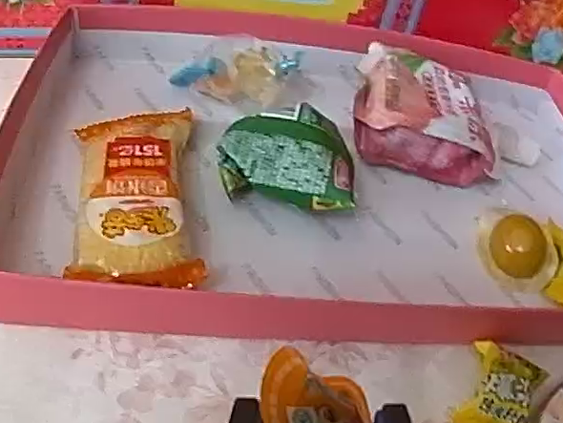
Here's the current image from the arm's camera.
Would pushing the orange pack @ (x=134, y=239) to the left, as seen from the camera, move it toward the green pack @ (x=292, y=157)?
no

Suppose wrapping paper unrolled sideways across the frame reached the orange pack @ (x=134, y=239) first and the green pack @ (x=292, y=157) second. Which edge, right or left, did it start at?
left

